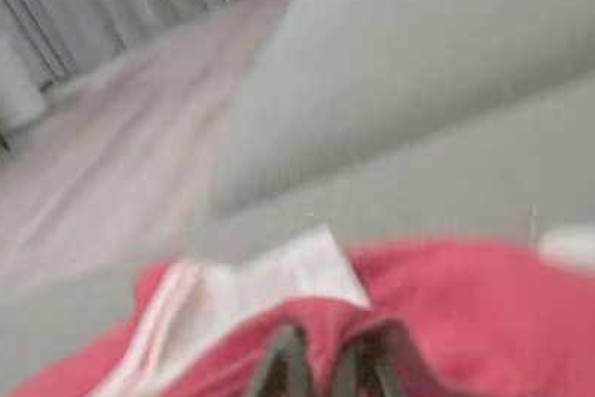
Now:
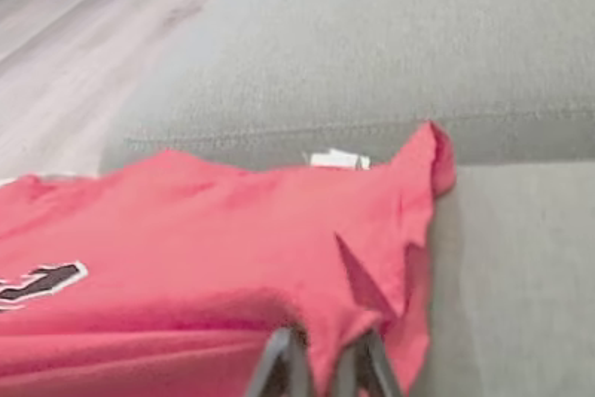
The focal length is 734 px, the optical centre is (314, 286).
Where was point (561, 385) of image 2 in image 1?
out of view
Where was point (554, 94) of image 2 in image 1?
out of view
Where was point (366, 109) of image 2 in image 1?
[447, 86]
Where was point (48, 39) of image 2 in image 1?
[98, 169]
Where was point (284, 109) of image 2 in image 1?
[371, 110]
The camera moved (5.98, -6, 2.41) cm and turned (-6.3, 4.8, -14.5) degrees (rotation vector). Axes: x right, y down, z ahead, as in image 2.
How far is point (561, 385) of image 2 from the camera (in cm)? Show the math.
Match in image 1: out of view, so can't triangulate
Depth ≈ 22.6 cm
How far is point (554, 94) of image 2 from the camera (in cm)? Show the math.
Match in image 1: out of view, so can't triangulate
Depth ≈ 47.6 cm
